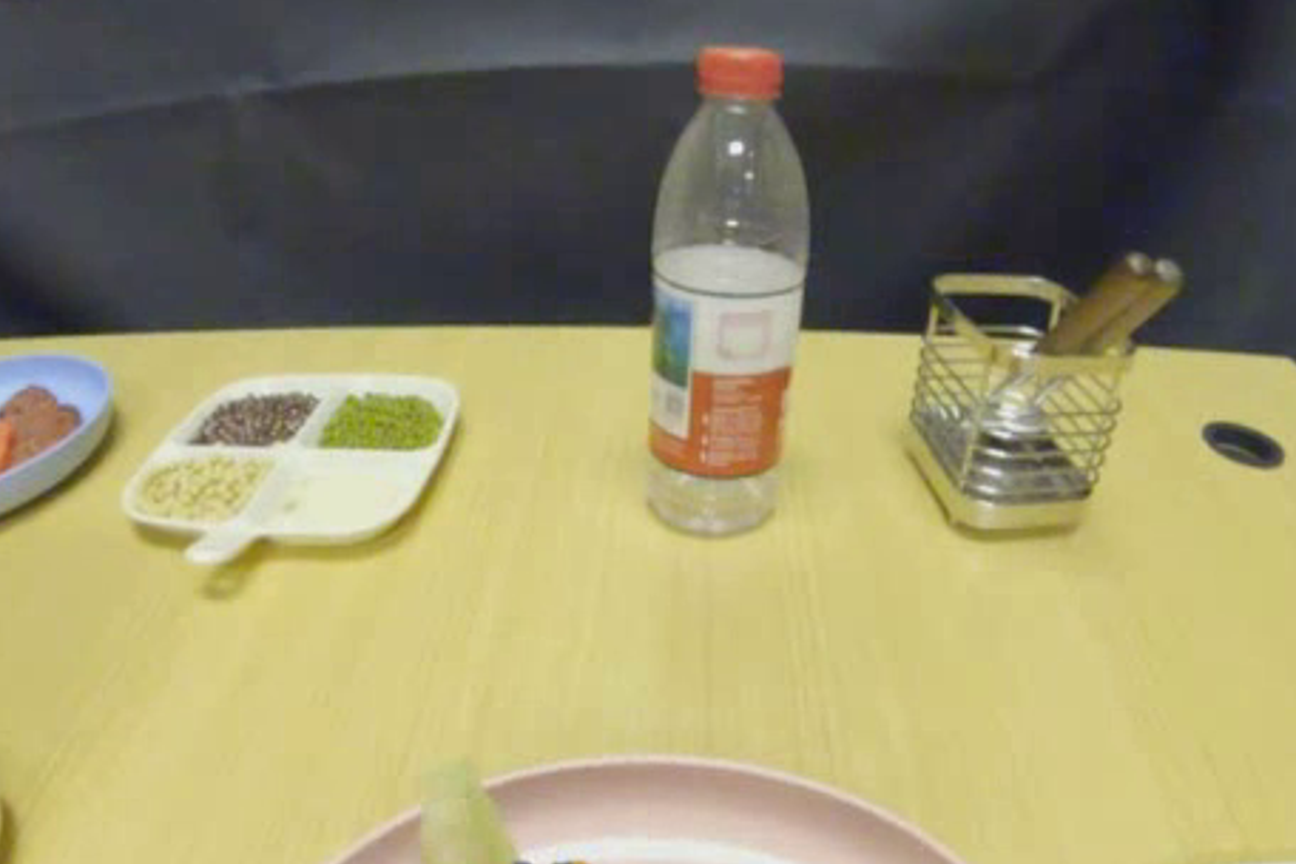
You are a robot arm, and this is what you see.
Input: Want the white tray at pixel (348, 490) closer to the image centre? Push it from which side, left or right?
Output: Left.
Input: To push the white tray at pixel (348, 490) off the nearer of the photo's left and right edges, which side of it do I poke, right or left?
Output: Right.
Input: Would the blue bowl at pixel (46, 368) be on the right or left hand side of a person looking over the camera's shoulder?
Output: Left.
